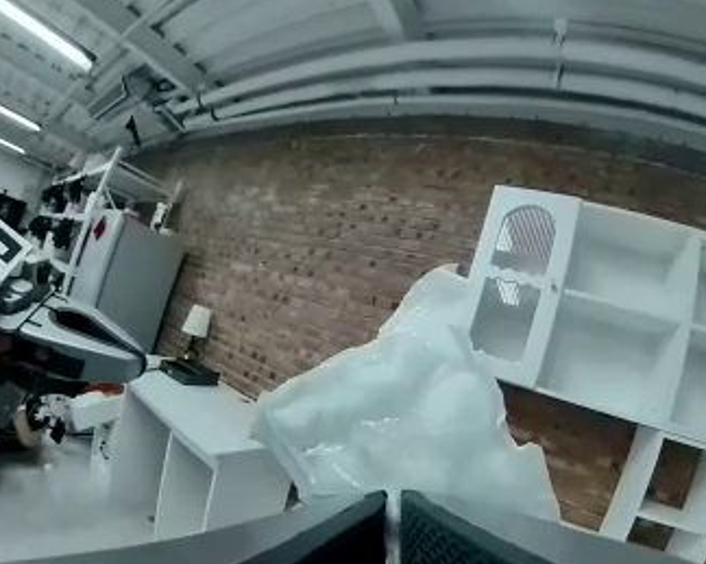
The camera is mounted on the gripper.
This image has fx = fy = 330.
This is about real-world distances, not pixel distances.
Question: Measure the straight-line distance from the point at (606, 199) to the point at (92, 390).
Answer: 2.67 m

Question: For the point at (430, 201) and the point at (670, 353), whose distance to the camera is larger?
Answer: The point at (430, 201)

Question: The point at (434, 120) closer than 0.8 m to the lens? Write 1 for yes and 0 for no.
Answer: 0

Question: From the camera's point of view, is the point at (606, 199) more than 0.64 m away? Write 1 for yes and 0 for no.
Answer: 1

Question: Next: the point at (600, 242) or the point at (229, 231), which is closer to the camera?
Answer: The point at (600, 242)

Question: Next, the distance between the point at (670, 353) and the point at (434, 120).
Answer: 1.58 m

Question: What's the z-distance of the point at (92, 390) from the camera?
Answer: 1.50 m

